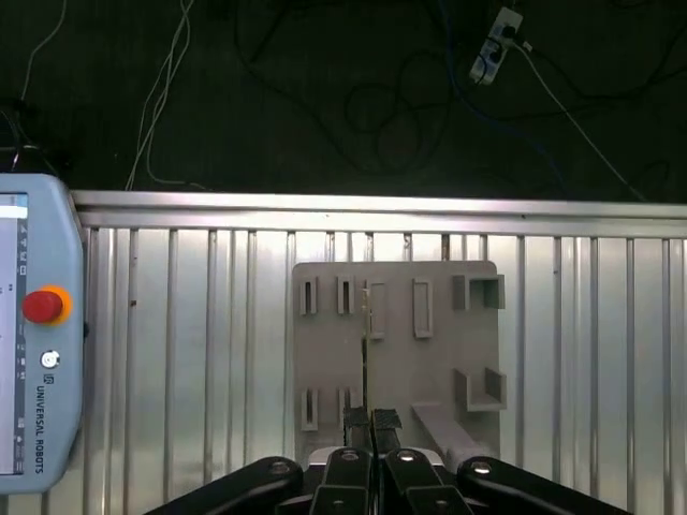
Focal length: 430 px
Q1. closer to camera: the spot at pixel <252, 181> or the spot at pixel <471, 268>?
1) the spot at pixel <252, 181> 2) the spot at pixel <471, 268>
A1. 2

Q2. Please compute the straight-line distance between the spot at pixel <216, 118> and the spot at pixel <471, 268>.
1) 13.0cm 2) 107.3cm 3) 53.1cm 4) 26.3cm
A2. 2

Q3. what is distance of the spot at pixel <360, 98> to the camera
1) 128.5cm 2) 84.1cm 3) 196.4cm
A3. 1

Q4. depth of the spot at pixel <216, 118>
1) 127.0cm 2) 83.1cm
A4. 1

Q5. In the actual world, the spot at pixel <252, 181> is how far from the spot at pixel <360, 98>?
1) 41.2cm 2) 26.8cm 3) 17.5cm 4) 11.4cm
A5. 1

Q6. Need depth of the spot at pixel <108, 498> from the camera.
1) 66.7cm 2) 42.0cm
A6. 2

